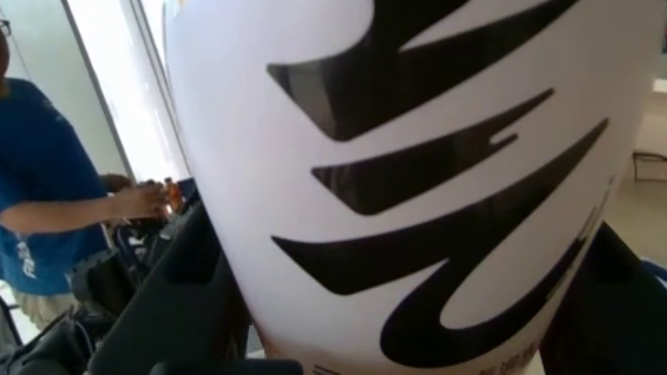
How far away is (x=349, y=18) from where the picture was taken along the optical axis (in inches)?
1.83

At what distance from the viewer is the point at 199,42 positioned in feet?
0.18

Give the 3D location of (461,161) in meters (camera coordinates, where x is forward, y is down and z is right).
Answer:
(0.054, -0.003, 0.016)

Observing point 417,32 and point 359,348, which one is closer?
point 417,32

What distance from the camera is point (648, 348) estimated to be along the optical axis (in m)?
0.07

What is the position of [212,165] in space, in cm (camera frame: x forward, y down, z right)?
(6.4, -0.3, -1.7)

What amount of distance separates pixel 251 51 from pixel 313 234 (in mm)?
25

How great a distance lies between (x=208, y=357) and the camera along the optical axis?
0.07 m

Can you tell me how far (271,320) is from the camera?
79 mm

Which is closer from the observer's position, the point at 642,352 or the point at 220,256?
the point at 642,352

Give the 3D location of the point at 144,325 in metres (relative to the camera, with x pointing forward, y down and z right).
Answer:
(0.073, 0.021, -0.029)

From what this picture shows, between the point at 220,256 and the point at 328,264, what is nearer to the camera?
the point at 328,264

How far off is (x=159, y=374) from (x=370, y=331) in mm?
30

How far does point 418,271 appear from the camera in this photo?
63mm

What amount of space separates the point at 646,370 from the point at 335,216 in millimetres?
49

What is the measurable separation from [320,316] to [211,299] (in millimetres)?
19

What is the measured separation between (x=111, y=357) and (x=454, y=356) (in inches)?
2.03

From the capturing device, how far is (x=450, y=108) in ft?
0.17

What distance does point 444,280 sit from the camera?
6.4cm

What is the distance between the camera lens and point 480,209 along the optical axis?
0.190ft

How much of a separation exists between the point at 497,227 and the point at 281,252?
3.0cm
